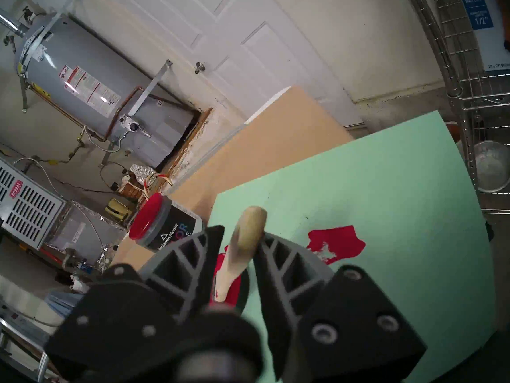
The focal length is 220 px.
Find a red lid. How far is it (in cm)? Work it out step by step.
Pixel: (148, 211)
Endpoints: (132, 239), (159, 193)
Size in the image = √((159 - 132)² + (239 - 193)²) = 53 px
Real size ≈ 6.6 cm
Distance from the camera = focal length × real size / size in the image = 220 × 6.6 / 53 = 27.4 cm
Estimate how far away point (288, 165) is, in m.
0.245
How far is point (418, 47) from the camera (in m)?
0.643
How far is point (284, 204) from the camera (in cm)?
21.0
